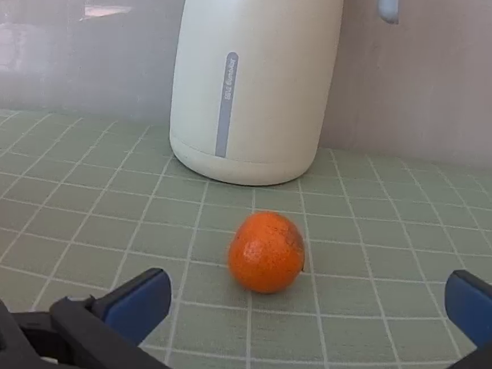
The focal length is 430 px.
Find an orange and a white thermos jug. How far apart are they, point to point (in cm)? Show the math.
Orange: at (266, 247), depth: about 20.4 cm
White thermos jug: at (260, 28), depth: about 28.0 cm
Gap across the image: about 13.7 cm
Depth gap = 28.0 - 20.4 = 7.6 cm
Straight-line distance = sqrt(gap across the image^2 + depth gap^2) = sqrt(13.7^2 + 7.6^2) = 15.7 cm
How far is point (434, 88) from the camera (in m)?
0.438
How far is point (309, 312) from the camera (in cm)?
21.5
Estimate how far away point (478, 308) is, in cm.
10.7
